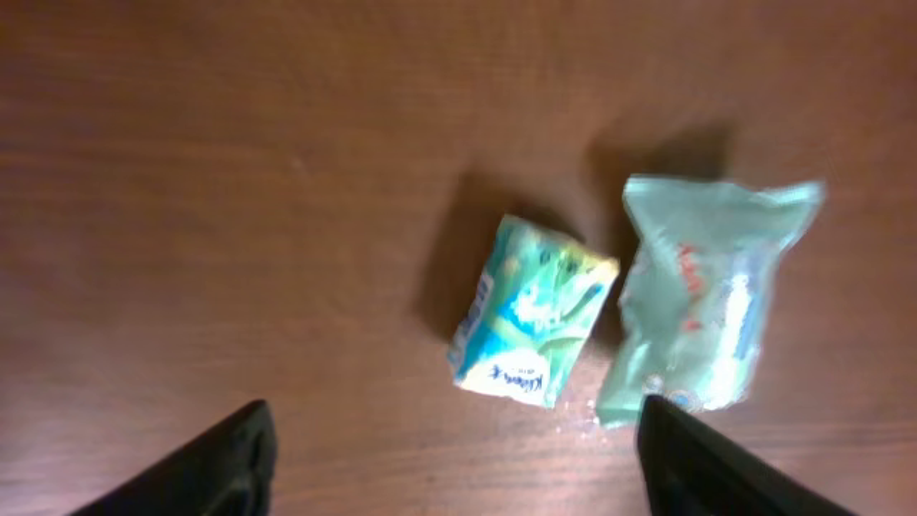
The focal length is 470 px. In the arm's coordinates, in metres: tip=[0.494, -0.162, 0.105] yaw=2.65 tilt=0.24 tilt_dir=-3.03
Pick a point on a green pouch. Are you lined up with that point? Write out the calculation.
Green pouch: at (718, 230)
Spot straight below the gripper: (405, 254)
Offset right in the picture ≈ 0.121 m
Offset up in the picture ≈ 0.016 m
Picture right, in the arm's axes = (cos(yaw), sin(yaw)) = (cos(2.65), sin(2.65)) = (-0.882, 0.472)
Picture up, in the arm's axes = (-sin(yaw), cos(yaw)) = (-0.472, -0.882)
Move = offset right * picture right + offset up * picture up = 0.121 * (-0.882, 0.472) + 0.016 * (-0.472, -0.882) = (-0.114, 0.043) m
New position = tip + move = (0.494, -0.162) + (-0.114, 0.043) = (0.380, -0.119) m
Length of the move = sqrt((-0.114)^2 + 0.043^2) = 0.122 m
Lined up (within 0.02 m)? 0.122 >= 0.02, so no
